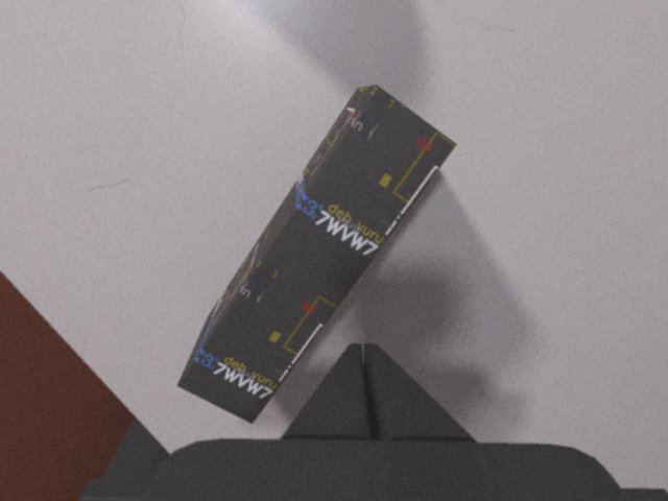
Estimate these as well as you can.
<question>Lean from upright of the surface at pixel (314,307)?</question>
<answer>Roughly 90°</answer>
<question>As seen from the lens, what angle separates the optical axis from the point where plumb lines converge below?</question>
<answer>Roughly 18°</answer>
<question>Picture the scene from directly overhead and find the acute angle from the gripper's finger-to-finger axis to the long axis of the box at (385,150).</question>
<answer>Roughly 57°</answer>
